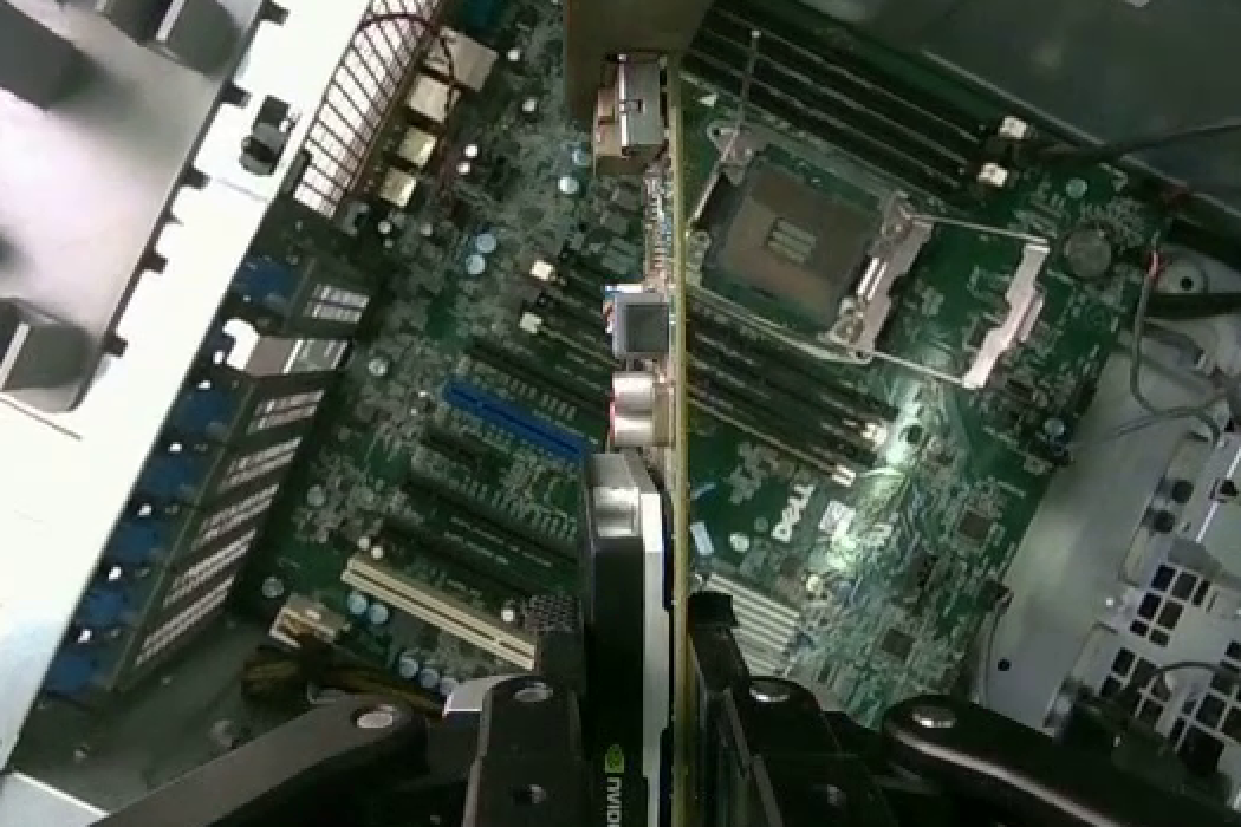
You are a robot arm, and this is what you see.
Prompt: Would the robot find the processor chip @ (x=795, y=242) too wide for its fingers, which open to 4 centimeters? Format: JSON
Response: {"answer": true}

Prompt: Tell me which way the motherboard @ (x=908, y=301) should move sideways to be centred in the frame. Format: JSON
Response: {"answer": "left"}

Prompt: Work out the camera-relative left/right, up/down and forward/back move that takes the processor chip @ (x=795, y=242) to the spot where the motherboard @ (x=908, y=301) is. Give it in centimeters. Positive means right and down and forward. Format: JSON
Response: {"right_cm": 4.8, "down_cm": 2.4, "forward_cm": 0.3}

